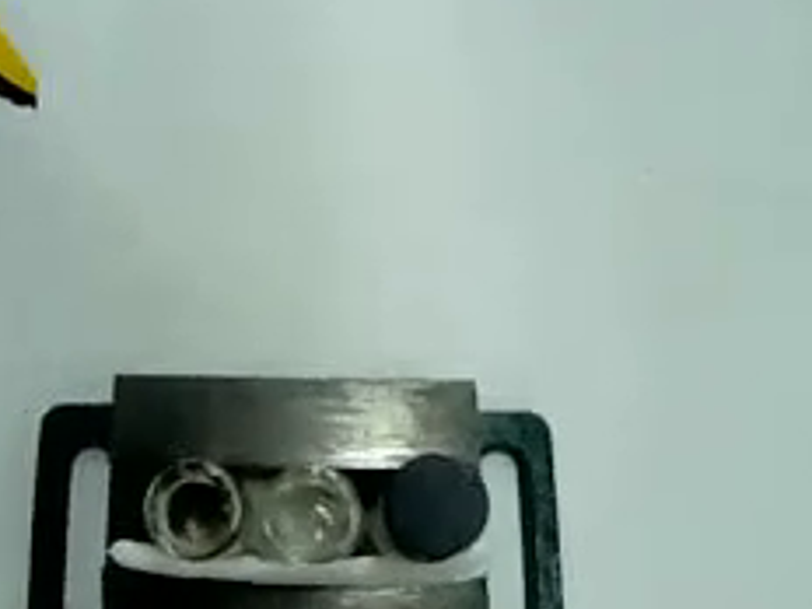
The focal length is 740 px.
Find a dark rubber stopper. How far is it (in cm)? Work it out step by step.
Pixel: (432, 512)
Opposite edges: (386, 507), (488, 507)
Apparent span = 488 − 386 = 102 px
Physical span ≈ 1.8 cm
Distance = focal length × physical span ÷ apparent span = 740 × 1.8 ÷ 102 = 13.1 cm
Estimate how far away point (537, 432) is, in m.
0.19
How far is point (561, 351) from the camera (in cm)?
21.1
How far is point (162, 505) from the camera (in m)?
0.14
